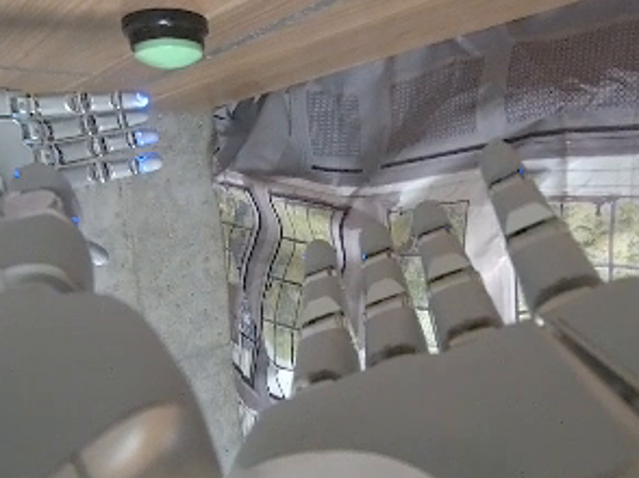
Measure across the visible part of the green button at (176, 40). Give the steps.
Physical size ≈ 7.6 cm
Edges: (129, 40), (205, 40)
Size in pixels = 205 − 129 = 76 px
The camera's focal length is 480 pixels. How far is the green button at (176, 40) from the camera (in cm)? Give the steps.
Distance from the camera = focal length × physical size / size in pixels = 480 × 7.6 / 76 = 48.0 cm
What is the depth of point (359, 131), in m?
0.82
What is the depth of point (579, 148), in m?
0.55
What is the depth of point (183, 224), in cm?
109.0
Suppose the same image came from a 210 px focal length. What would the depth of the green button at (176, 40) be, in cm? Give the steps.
Distance from the camera = focal length × physical size / size in pixels = 210 × 7.6 / 76 = 21.0 cm
